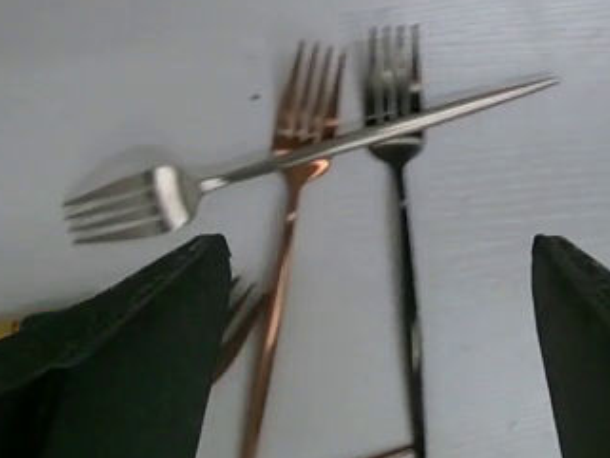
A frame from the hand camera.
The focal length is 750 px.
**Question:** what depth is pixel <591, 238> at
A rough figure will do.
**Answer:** 34 centimeters.

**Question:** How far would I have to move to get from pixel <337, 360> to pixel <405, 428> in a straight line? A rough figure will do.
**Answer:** 5 centimeters.

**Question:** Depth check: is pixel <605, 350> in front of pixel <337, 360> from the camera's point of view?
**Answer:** Yes.

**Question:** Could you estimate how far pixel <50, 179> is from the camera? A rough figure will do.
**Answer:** 33 centimeters.

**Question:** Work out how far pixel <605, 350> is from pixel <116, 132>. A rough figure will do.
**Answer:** 27 centimeters.

